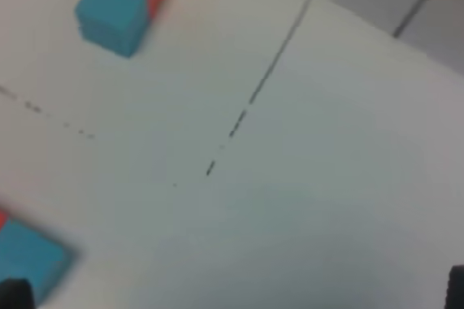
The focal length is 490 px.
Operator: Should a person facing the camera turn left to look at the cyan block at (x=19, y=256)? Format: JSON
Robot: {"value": "no"}
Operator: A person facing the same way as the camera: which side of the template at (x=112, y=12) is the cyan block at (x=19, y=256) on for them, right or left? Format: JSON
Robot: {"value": "left"}
